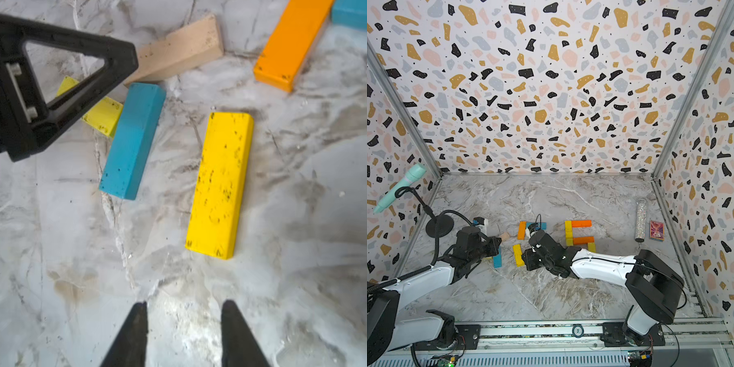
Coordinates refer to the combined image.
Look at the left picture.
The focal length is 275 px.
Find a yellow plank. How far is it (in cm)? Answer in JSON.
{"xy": [218, 185], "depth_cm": 18.2}
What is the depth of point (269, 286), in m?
0.168
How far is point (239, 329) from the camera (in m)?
0.079
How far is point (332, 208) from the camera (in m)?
0.163
